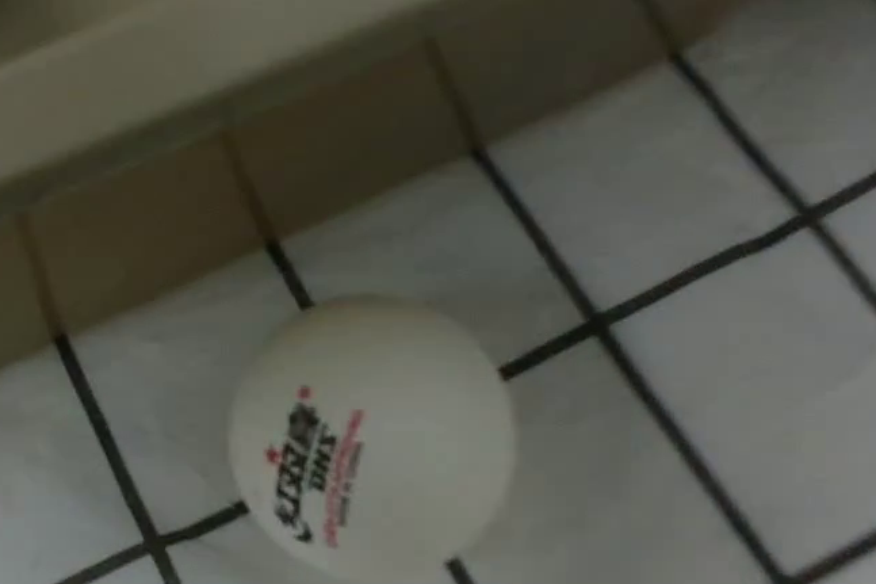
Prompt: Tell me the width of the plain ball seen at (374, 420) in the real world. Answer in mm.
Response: around 39 millimetres

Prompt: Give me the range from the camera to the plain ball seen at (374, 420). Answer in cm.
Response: around 15.8 centimetres

